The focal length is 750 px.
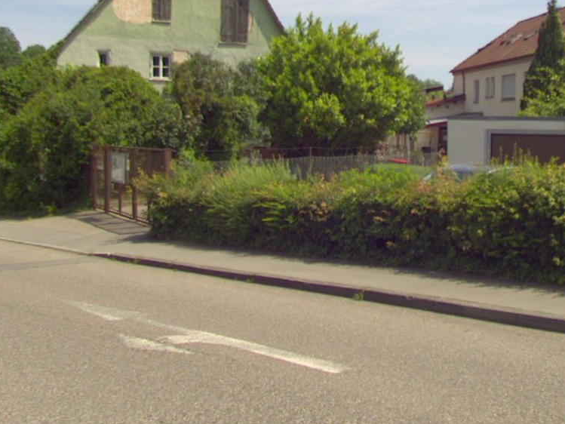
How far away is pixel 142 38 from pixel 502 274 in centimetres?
2518

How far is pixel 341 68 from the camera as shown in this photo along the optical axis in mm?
25494

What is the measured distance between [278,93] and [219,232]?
43.8ft

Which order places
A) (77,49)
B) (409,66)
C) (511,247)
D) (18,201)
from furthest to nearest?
(77,49) > (409,66) > (18,201) > (511,247)

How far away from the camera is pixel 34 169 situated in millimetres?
22408

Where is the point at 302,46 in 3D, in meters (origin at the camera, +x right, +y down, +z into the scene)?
(0.73, -5.81, 26.88)

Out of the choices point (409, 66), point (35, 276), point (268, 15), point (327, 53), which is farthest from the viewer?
point (268, 15)

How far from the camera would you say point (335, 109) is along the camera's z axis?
24.6 meters

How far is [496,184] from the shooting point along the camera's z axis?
352 inches

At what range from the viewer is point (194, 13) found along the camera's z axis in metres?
31.7

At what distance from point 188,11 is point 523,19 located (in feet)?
86.0

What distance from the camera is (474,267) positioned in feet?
29.6

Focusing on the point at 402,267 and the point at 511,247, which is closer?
the point at 511,247

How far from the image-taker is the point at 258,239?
40.2 feet

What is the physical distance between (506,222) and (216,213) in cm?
584

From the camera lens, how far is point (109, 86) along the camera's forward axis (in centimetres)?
2126

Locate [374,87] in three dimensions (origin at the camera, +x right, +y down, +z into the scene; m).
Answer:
(3.27, -4.30, 26.26)

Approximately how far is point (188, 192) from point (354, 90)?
41.1 ft

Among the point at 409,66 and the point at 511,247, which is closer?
the point at 511,247

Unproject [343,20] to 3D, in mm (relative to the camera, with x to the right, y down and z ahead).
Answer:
(2275, -6862, 27360)

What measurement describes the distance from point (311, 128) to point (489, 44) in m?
25.5

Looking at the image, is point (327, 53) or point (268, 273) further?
point (327, 53)

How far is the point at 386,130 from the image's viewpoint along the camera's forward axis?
28.3 m
